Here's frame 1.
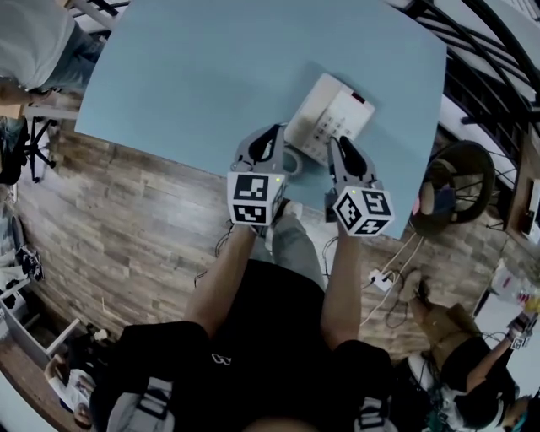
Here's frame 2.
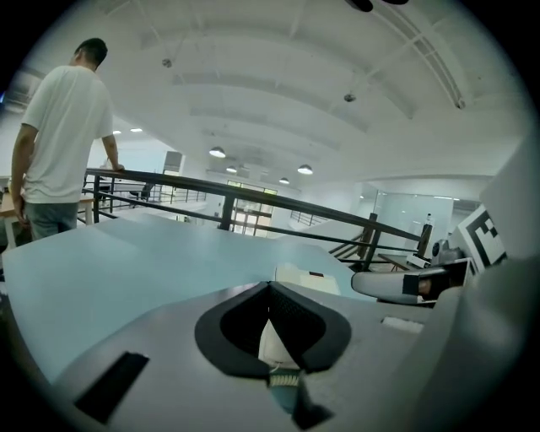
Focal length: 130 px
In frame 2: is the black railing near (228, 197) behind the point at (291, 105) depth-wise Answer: no
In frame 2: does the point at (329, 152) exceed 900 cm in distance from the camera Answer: no
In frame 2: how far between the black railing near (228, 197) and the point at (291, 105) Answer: 372 cm
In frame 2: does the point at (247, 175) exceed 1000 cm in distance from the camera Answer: no
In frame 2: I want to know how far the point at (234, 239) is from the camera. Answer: 66 cm
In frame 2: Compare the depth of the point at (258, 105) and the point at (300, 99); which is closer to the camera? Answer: the point at (300, 99)
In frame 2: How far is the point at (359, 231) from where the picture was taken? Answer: 273 cm
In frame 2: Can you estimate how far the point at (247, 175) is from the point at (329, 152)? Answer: 403 cm
